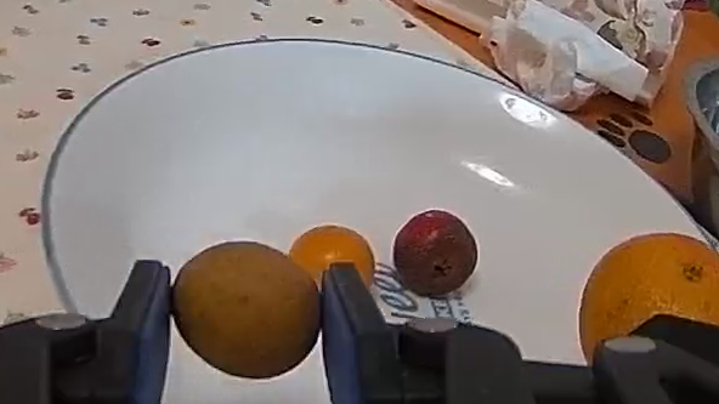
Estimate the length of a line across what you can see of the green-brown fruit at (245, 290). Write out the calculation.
True span: about 2.2 cm
Edge pixels: (245, 242), (245, 376)
Span in the image = 376 - 242 = 134 px
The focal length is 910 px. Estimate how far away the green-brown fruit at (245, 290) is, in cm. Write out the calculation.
Depth = focal length * true span / span in the image = 910 * 2.2 / 134 = 14.9 cm
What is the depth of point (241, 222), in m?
0.285
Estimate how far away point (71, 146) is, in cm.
25.0
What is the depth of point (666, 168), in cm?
38.6
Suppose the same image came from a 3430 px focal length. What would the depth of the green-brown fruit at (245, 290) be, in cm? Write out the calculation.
Depth = focal length * true span / span in the image = 3430 * 2.2 / 134 = 56.3 cm
